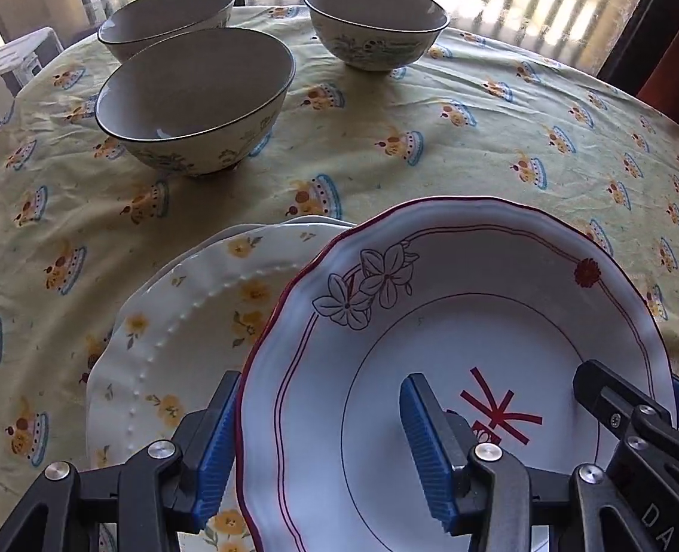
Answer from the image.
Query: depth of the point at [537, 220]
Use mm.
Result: 138 mm
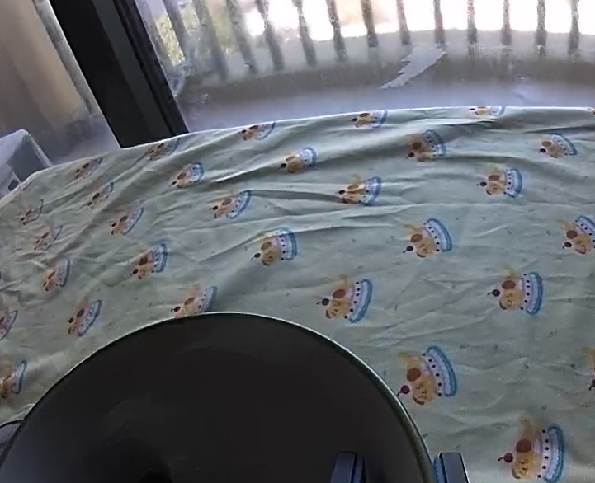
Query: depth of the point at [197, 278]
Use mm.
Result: 404 mm
